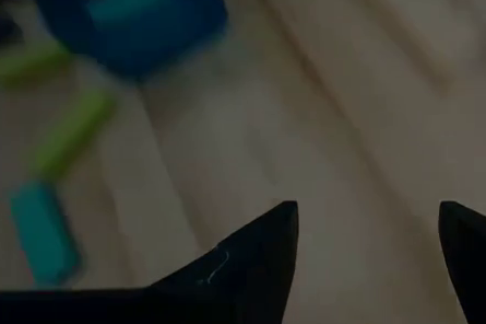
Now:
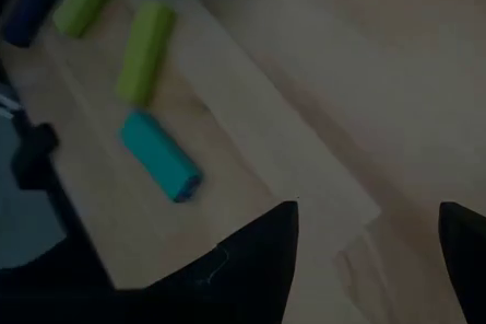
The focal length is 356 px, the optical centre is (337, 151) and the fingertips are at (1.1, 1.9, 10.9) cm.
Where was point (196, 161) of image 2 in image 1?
[79, 243]
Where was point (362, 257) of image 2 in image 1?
out of view
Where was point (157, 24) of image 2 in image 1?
[98, 110]
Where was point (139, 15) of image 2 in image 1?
[83, 95]
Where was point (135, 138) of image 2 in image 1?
[24, 209]
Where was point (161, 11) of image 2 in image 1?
[105, 100]
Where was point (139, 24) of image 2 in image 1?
[78, 105]
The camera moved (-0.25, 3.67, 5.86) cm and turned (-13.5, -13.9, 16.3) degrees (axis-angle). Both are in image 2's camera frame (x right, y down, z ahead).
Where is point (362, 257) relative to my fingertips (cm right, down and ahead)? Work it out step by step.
In image 1: out of view, so can't triangulate
Estimated depth ≈ 19.5 cm
Right of the camera = (x - centre x) × depth / focal length = (362 - 337) × 19.5 / 356 = 1.4 cm
Down from the camera = (y - centre y) × depth / focal length = (257 - 151) × 19.5 / 356 = 5.8 cm
Offset = (right, down, depth) - fingertips = (1.4, 5.8, 19.5) - (1.1, 1.9, 10.9) = (0.3, 3.9, 8.6) cm
Between the fingers? no
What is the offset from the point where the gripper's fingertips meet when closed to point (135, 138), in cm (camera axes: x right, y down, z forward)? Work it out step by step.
In image 1: (24, 209)
Lens distortion: small
Without the rotation = (24, 209) rotated by (13.5, 13.9, -16.3) degrees = (170, 183)
Shift in y = 183 - 138 = 45 px
Pixels from centre = 183 - 151 = 32 px
Depth = (focal length × move down - pixels from centre × move ahead) / shift = (356 × 3.67 - 32 × 5.86) / 45 = (1306.52 - 187.52) / 45 = 1119 / 45 = 24.9 cm
Right of the camera = (x - centre x) × depth / focal length = (135 - 337) × 24.9 / 356 = -14.1 cm
Down from the camera = (y - centre y) × depth / focal length = (138 - 151) × 24.9 / 356 = -0.9 cm
Offset = (right, down, depth) - fingertips = (-14.1, -0.9, 24.9) - (1.1, 1.9, 10.9) = (-15.2, -2.8, 14.0) cm
Between the fingers? no
